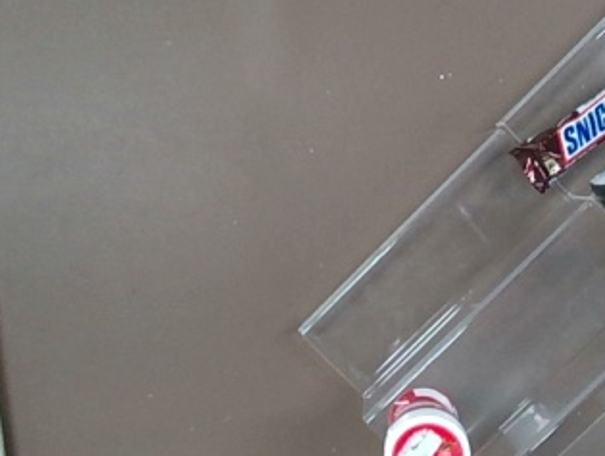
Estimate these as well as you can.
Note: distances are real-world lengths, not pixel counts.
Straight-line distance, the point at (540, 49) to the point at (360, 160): 167 millimetres.
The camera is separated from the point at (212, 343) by 637 millimetres.
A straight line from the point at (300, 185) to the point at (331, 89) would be 80 millimetres long.
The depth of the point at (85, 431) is 653 millimetres.
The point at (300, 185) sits 626 millimetres from the camera.
